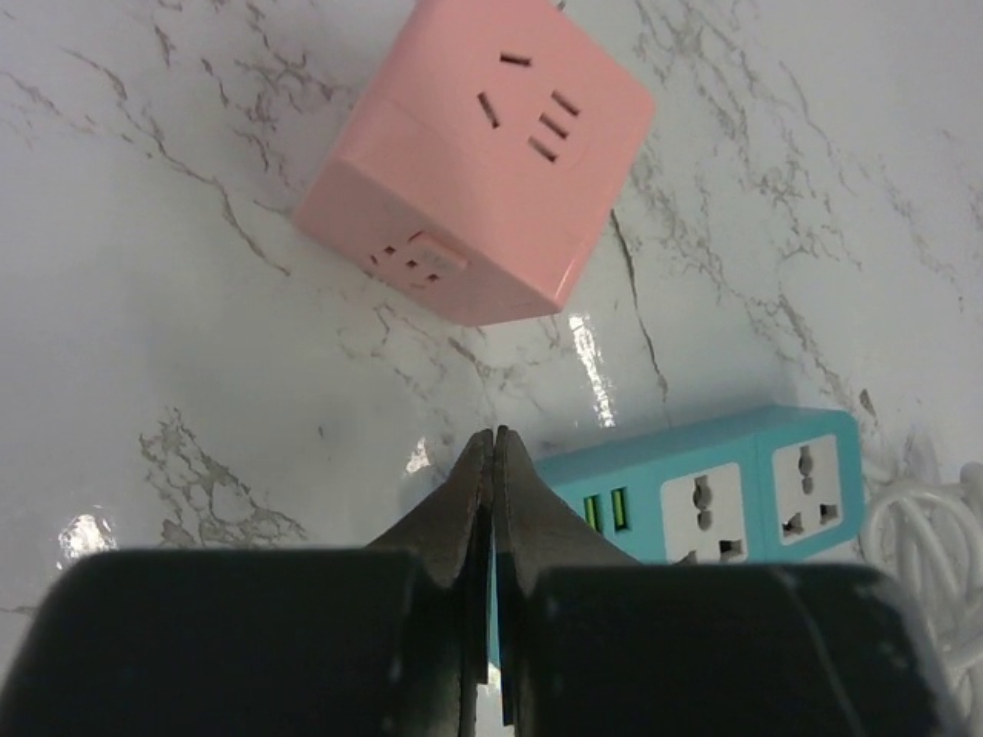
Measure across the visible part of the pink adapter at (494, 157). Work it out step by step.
Physical span ~ 5.7 cm
Edges: (370, 87), (606, 220)
Span in pixels = sqrt((606 - 370)**2 + (220 - 87)**2) = 271 px
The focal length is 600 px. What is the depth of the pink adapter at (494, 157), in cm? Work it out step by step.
Distance = focal length * physical span / span in pixels = 600 * 5.7 / 271 = 12.6 cm
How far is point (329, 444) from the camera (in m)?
0.167
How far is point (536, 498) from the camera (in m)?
0.099
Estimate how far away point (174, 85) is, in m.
0.150
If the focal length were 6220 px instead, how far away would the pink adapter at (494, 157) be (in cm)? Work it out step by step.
Distance = focal length * physical span / span in pixels = 6220 * 5.7 / 271 = 130.8 cm
